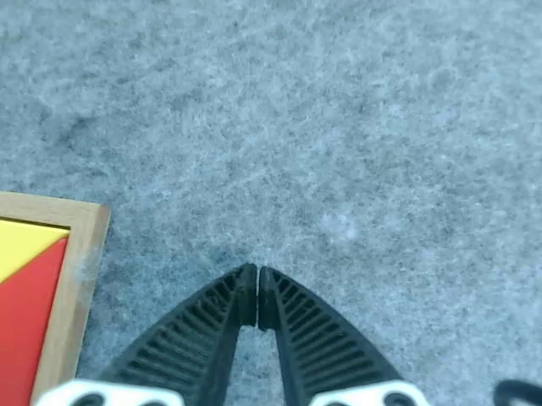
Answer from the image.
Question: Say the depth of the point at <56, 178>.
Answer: 15.8 centimetres

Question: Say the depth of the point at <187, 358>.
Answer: 8.7 centimetres

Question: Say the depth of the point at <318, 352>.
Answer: 8.9 centimetres

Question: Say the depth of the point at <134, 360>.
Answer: 8.5 centimetres

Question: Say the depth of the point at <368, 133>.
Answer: 14.3 centimetres

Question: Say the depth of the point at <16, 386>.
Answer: 13.3 centimetres

